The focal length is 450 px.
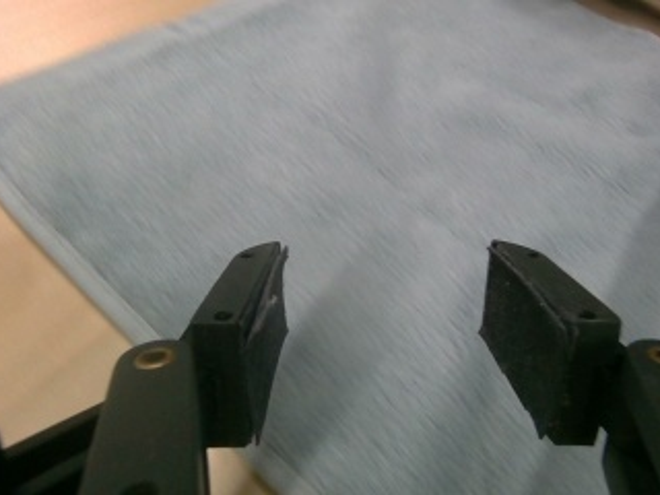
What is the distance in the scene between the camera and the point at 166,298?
0.144 metres

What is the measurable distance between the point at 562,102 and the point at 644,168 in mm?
56

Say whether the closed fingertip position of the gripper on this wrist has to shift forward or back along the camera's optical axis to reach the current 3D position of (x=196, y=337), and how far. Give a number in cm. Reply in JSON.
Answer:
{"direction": "back", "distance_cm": 4.1}

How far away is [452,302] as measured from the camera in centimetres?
16.1

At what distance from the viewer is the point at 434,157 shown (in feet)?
0.662

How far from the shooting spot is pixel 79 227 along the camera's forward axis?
152 mm

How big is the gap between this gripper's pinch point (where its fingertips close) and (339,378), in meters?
0.045

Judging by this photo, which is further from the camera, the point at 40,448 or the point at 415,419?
the point at 415,419

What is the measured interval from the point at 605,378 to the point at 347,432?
0.079 m

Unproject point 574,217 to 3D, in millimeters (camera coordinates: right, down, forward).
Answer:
(110, -13, 197)

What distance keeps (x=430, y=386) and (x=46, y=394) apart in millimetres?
111

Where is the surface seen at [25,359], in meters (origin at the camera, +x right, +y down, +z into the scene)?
(-0.085, 0.032, 0.127)

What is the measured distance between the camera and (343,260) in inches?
6.41

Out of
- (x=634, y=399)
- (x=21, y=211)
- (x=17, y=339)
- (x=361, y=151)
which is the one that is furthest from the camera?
(x=361, y=151)

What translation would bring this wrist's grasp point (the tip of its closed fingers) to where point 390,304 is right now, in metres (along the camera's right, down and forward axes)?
(0.008, 0.013, 0.044)

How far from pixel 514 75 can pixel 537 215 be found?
10.4 cm

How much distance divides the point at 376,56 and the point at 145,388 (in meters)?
0.218

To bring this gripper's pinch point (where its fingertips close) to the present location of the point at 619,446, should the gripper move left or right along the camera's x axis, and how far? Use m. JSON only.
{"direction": "right", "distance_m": 0.031}

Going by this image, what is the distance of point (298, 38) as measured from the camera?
233 millimetres

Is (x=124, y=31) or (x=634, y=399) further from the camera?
(x=124, y=31)

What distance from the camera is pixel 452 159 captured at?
204 millimetres

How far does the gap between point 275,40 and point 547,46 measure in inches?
6.90

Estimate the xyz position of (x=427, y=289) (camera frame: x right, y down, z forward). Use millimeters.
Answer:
(36, 15, 162)

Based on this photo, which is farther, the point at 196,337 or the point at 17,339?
the point at 17,339

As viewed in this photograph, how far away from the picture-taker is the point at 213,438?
75 millimetres

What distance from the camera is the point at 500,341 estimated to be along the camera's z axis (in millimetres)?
95

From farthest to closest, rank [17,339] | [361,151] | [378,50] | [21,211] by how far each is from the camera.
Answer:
[378,50], [361,151], [21,211], [17,339]
